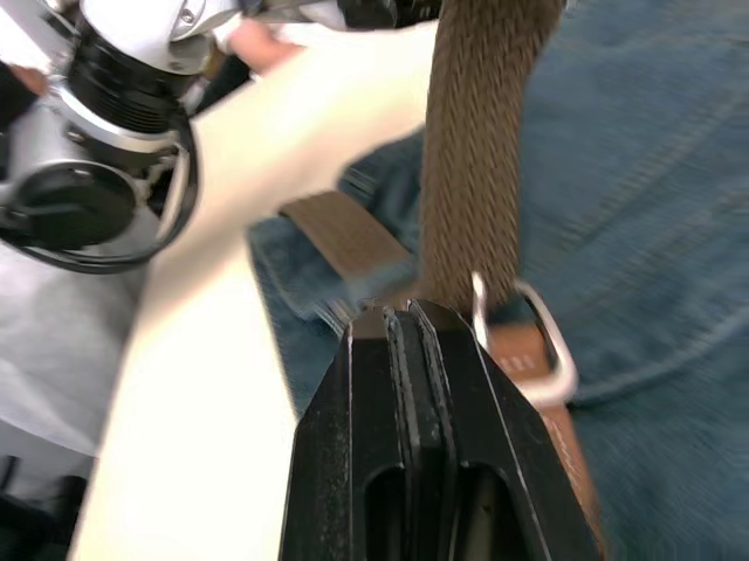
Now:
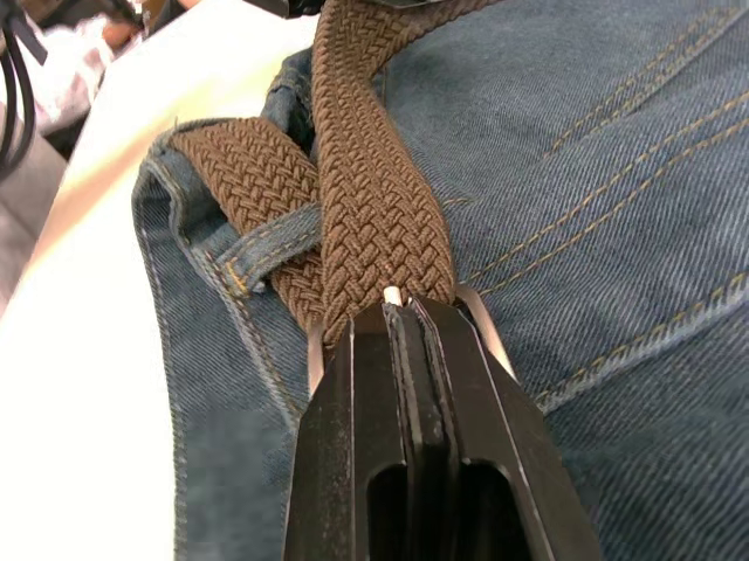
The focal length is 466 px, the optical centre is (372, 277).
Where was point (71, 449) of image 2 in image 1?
[204, 444]
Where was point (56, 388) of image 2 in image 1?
[181, 400]
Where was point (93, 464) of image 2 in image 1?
[225, 454]
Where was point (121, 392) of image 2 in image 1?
[241, 402]
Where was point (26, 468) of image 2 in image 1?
[166, 458]
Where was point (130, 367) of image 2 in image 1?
[246, 384]
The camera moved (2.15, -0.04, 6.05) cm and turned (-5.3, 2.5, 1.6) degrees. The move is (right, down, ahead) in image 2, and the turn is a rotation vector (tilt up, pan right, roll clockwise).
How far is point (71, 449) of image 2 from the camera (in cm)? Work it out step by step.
Same point in image 1: (204, 444)
Lens distortion: small
Corrected for the turn = (204, 444) rotated by (5.3, -2.5, -1.6) degrees = (190, 404)
Shift in x = 190 - 71 = 119 px
Pixels from centre = 190 - 372 = -182 px
Depth = (focal length * move right - pixels from centre * move ahead) / shift = (466 * 2.15 - (-182) * 6.05) / 119 = (1001.9 - (-1101.1)) / 119 = 2103 / 119 = 17.7 cm
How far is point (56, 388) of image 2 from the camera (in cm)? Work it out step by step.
Same point in image 1: (181, 400)
Lens distortion: small
Corrected for the turn = (181, 400) rotated by (5.3, -2.5, -1.6) degrees = (164, 362)
Shift in x = 164 - 56 = 108 px
Pixels from centre = 164 - 372 = -208 px
Depth = (focal length * move right - pixels from centre * move ahead) / shift = (466 * 2.15 - (-208) * 6.05) / 108 = (1001.9 - (-1258.4)) / 108 = 2260.3 / 108 = 20.9 cm
